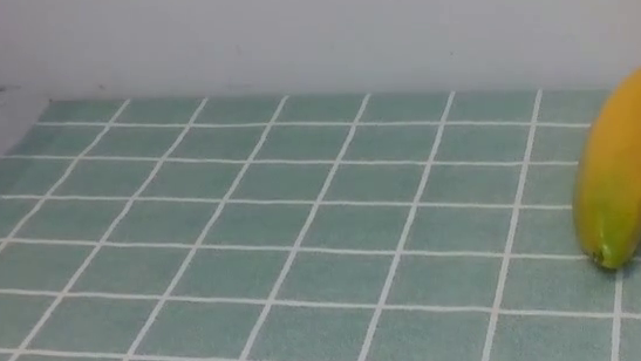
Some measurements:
At what distance from the camera does the spot at 631,190 appear in millimeters? Answer in a sentence.
Answer: I'd estimate 437 mm.
what is distance of the spot at 0,69 to the camera
Measure in millimeters. Tell me briefly.
Answer: Roughly 673 mm from the viewpoint.
Judging by depth only, is the spot at 56,222 nearer to the viewer than the spot at 230,50?
Answer: yes
What's the range from the camera to the spot at 182,123 in millimeters? Tell me briefly.
Answer: 616 mm from the camera.
